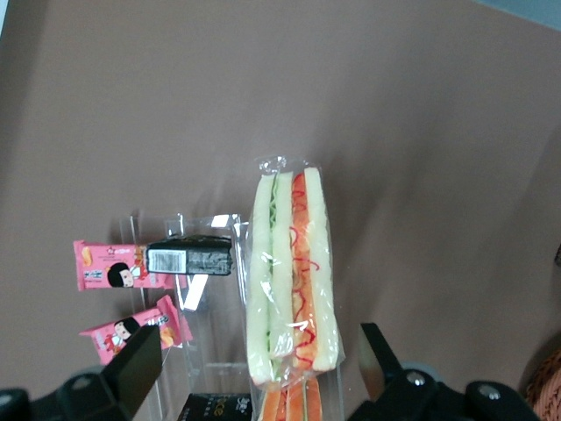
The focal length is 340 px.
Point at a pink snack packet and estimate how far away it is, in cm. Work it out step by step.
Location: (103, 265)
Endpoints: (124, 245), (124, 287)
Apparent size = 287 − 245 = 42 px
Real size ≈ 4.8 cm
Distance from the camera = focal length × real size / apparent size = 340 × 4.8 / 42 = 38.9 cm
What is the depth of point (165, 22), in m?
0.405
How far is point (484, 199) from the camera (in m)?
0.408
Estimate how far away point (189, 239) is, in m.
0.303
